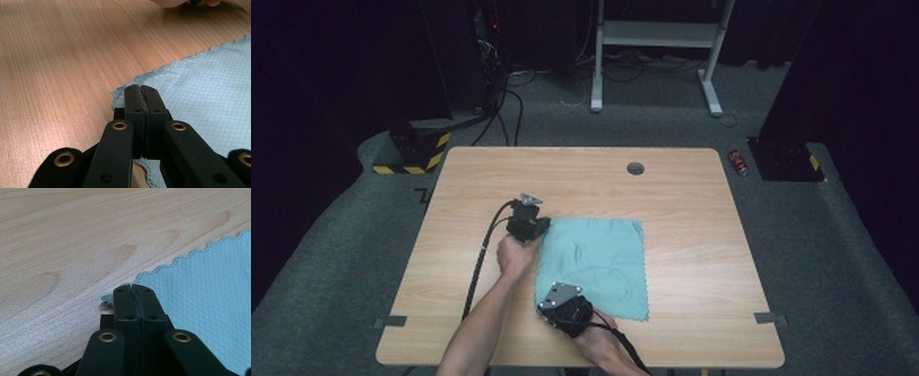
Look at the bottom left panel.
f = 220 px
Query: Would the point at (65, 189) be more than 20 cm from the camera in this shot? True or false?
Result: false
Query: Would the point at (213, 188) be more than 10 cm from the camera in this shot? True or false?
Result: true
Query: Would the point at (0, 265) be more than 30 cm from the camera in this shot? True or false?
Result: false
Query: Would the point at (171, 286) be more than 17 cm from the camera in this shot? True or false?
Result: false
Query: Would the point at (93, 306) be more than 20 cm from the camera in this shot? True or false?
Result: false
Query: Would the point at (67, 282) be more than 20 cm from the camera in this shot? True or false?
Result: false
